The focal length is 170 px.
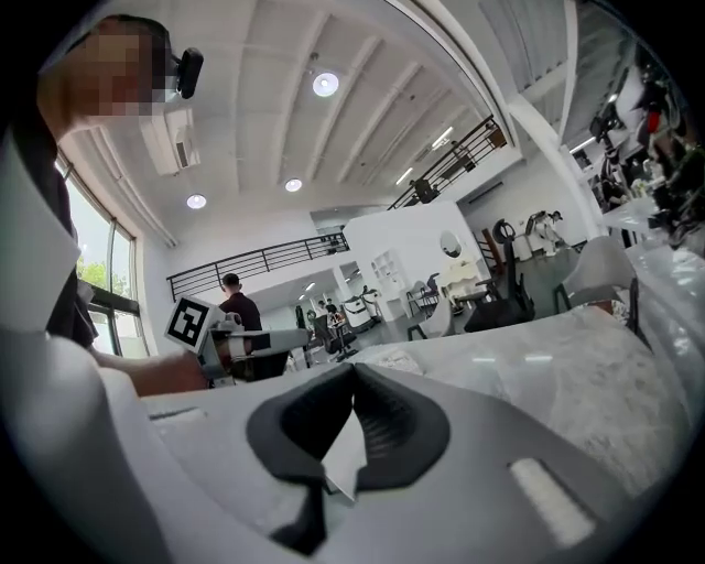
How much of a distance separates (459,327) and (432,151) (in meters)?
7.976

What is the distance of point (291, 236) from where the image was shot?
223.67 inches

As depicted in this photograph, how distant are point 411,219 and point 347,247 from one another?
129.79 inches

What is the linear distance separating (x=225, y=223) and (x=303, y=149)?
3.815 m

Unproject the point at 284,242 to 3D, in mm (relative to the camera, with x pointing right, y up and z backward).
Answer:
(-2412, 1352, -5516)

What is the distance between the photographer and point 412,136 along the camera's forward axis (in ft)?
17.920

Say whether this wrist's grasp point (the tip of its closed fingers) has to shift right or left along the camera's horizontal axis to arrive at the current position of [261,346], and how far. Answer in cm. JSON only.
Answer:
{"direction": "left", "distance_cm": 10.4}

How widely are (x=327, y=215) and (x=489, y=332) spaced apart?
7.535 m

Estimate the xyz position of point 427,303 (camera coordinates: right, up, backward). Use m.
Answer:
(1.918, -0.572, -4.029)

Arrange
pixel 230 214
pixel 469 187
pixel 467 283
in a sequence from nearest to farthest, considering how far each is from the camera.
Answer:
pixel 467 283, pixel 469 187, pixel 230 214

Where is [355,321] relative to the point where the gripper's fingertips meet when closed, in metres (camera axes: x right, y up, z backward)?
(0.066, -1.154, -4.821)

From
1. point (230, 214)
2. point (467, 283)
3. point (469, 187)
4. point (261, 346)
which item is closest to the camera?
point (261, 346)

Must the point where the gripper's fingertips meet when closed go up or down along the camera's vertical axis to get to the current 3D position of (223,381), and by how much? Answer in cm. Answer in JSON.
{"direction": "down", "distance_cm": 6.7}

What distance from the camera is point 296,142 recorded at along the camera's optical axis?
4.551 metres

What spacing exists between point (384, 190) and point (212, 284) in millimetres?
9000

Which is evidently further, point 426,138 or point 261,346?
point 426,138

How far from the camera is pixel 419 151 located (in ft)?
20.405

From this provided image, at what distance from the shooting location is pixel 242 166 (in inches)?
170.54

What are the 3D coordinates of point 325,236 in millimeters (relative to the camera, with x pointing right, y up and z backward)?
(-1092, 1771, -6343)

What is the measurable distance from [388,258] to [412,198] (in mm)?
2864

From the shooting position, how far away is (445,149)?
5.741 meters

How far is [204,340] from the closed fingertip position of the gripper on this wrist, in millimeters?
174

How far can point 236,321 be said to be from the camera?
230 mm

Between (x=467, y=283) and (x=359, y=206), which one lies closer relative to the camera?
(x=467, y=283)

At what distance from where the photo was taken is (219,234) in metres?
4.588

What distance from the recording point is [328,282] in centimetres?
682.7

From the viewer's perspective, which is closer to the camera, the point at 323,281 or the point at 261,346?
the point at 261,346
